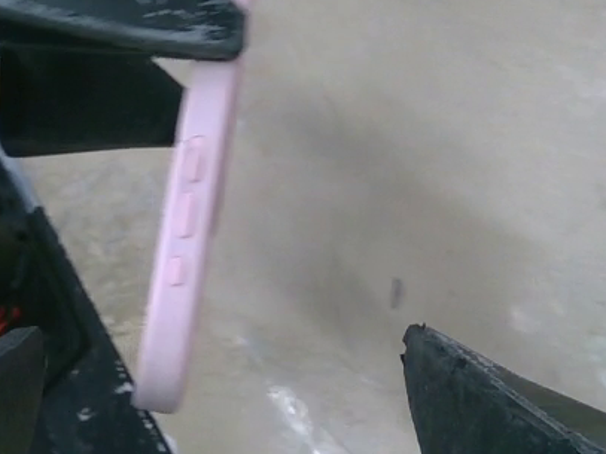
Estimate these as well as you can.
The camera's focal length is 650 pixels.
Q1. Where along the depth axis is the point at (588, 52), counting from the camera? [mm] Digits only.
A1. 298

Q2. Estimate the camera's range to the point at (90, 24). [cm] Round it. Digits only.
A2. 15

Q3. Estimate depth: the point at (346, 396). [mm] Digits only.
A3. 291

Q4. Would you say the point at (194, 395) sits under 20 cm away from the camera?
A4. No.

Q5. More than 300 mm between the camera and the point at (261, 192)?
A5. Yes.

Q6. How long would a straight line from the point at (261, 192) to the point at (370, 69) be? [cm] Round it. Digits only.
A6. 9

